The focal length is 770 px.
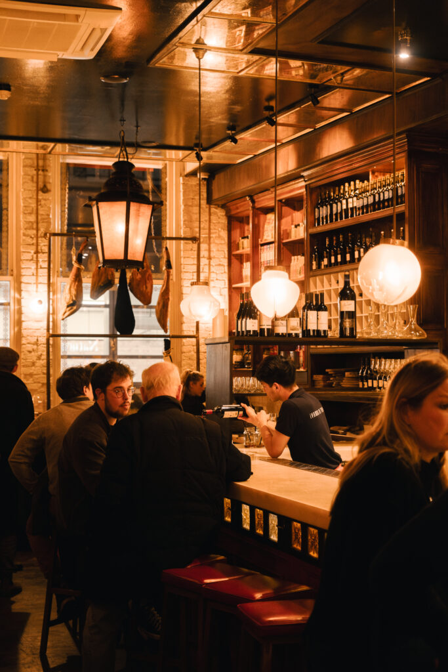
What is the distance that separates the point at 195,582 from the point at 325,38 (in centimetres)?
351

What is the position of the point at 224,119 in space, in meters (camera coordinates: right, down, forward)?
(0.00, -1.95, 6.93)

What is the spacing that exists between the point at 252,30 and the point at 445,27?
1.37 metres

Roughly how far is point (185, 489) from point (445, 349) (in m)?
3.83

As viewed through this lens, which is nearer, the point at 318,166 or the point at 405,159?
the point at 405,159

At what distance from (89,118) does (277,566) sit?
4.71 m

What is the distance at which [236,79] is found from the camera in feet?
19.3

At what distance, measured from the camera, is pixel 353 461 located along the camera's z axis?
1985 mm

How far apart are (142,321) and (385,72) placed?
5388mm

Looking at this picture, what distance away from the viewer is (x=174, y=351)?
10.0 m

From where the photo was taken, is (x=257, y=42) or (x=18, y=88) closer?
(x=257, y=42)

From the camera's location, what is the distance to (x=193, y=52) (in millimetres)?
4980

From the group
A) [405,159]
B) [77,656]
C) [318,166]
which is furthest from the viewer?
[318,166]

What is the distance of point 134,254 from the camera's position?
4551 mm

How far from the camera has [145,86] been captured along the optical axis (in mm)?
6047

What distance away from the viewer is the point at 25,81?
235 inches

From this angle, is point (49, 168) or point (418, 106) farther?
point (49, 168)

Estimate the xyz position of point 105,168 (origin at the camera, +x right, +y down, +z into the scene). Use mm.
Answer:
(-1579, -2228, 10227)

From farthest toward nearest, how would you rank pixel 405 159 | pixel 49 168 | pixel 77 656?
pixel 49 168 > pixel 405 159 > pixel 77 656

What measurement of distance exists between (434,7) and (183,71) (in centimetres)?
188

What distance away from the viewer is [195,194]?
33.2 ft

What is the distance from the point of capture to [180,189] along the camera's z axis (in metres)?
10.1

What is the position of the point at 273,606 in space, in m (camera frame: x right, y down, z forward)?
(0.17, 0.94, 2.68)
